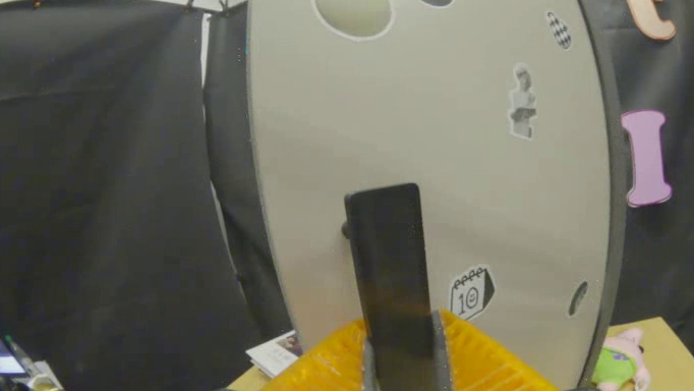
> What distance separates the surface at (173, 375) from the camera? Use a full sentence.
The range from the camera to the surface at (173, 375) is 0.866 meters.
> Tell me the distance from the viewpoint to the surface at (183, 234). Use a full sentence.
The surface at (183, 234) appears at a camera distance of 0.970 meters.
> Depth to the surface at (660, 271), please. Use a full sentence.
In camera coordinates, the surface at (660, 271) has a depth of 0.652 meters.
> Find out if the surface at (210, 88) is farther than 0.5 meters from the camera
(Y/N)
Y
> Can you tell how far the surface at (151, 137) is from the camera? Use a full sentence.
The distance between the camera and the surface at (151, 137) comes out to 0.896 meters.
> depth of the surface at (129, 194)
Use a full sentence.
The distance from the camera to the surface at (129, 194) is 0.846 meters.
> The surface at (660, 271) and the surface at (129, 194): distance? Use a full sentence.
The actual distance between the surface at (660, 271) and the surface at (129, 194) is close to 1.702 meters.
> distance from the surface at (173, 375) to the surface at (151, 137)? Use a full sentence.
The real-world distance between the surface at (173, 375) and the surface at (151, 137) is approximately 0.926 meters.
